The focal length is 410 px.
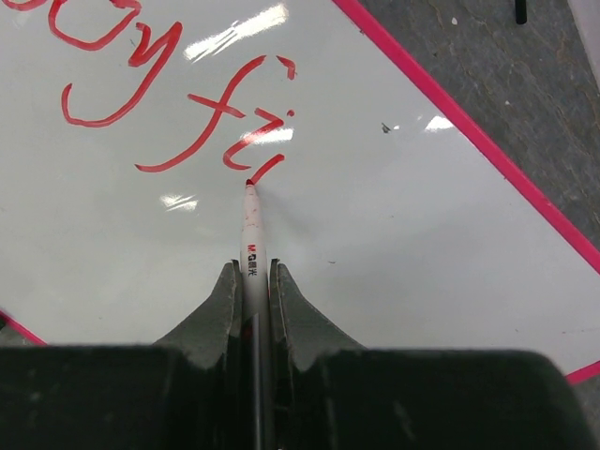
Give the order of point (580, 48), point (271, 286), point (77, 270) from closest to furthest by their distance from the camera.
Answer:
point (271, 286) → point (77, 270) → point (580, 48)

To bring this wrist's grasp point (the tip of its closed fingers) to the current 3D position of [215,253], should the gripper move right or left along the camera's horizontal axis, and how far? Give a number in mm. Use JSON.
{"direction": "left", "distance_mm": 29}

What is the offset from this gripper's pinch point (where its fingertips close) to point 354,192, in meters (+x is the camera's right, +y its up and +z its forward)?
(0.039, 0.031, 0.032)

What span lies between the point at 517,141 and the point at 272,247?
0.35 meters

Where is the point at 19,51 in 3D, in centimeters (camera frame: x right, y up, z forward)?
(-12.5, 7.8, 17.0)

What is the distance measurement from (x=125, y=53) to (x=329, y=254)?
0.13m

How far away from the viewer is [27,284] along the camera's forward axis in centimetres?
23.5

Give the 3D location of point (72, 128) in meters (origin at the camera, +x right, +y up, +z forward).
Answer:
(-0.108, 0.046, 0.184)

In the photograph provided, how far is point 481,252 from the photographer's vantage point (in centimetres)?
18.7

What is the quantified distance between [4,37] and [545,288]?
267 millimetres

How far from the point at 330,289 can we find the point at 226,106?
0.10 metres

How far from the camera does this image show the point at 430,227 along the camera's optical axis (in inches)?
7.26

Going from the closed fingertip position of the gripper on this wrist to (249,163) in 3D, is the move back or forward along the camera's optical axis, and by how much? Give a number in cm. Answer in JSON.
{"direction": "forward", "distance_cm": 3.2}

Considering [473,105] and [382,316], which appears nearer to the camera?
[382,316]

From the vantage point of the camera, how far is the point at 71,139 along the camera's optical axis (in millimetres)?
186

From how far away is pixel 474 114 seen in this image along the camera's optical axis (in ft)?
1.37

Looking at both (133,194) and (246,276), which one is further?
(133,194)

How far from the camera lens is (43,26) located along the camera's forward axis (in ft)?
0.54

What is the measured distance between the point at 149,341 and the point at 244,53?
0.18m

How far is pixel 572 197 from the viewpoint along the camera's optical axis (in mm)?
457

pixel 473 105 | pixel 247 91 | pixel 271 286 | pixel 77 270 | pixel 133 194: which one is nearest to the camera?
pixel 271 286

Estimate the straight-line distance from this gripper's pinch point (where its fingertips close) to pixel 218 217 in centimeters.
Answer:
5.7

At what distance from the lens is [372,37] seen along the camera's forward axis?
0.15m

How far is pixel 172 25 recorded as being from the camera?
0.16 m

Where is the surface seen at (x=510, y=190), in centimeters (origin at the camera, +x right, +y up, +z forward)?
(8.6, 1.4, 17.4)

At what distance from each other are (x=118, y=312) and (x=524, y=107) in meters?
0.43

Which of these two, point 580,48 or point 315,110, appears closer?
point 315,110
